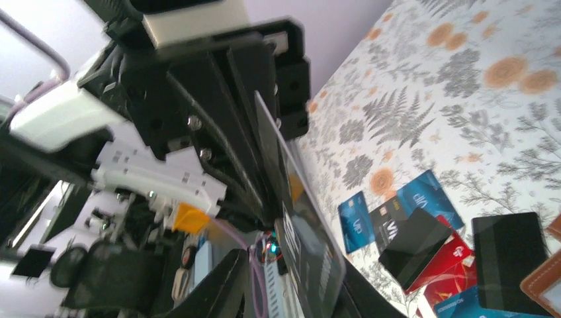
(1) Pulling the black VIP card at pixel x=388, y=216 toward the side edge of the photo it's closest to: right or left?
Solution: right
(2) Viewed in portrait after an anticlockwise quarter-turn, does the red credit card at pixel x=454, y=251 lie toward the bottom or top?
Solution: top
